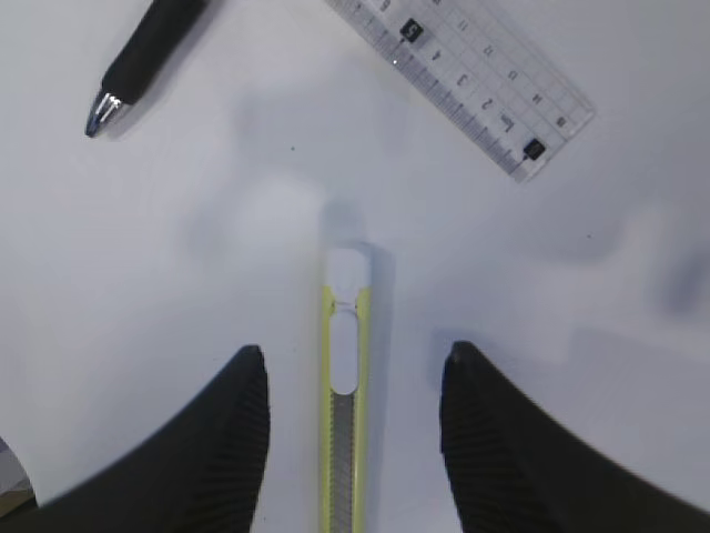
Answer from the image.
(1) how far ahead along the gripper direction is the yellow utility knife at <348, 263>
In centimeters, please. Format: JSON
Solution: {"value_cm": 4.8}
